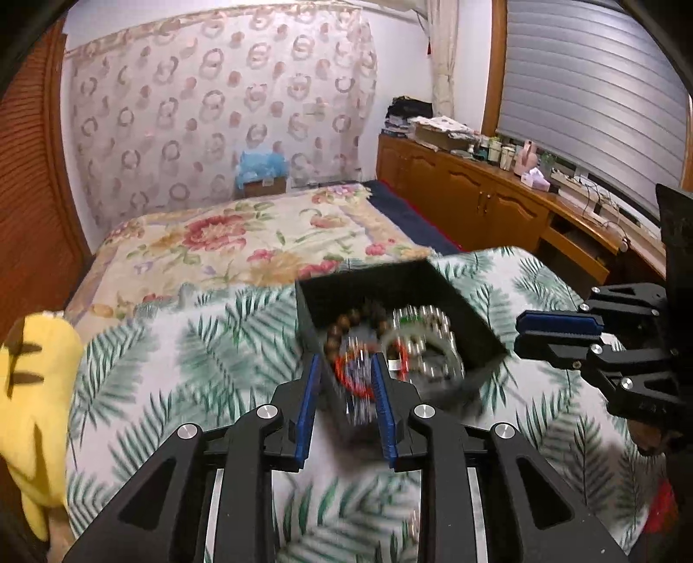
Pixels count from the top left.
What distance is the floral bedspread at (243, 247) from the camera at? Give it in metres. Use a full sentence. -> The camera sees the floral bedspread at (243, 247) at a depth of 0.87 metres.
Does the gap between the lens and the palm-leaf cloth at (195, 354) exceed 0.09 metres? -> Yes
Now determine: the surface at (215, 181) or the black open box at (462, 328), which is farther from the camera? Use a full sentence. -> Measured from the camera, the farther of the surface at (215, 181) and the black open box at (462, 328) is the surface at (215, 181).
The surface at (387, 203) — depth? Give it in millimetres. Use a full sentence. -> The camera is separated from the surface at (387, 203) by 1217 millimetres.
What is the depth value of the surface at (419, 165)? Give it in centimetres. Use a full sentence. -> Relative to the camera, the surface at (419, 165) sits at a depth of 166 centimetres.
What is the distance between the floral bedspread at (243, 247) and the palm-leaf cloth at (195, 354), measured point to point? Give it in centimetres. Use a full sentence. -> The segment joining the floral bedspread at (243, 247) and the palm-leaf cloth at (195, 354) has a length of 73 centimetres.
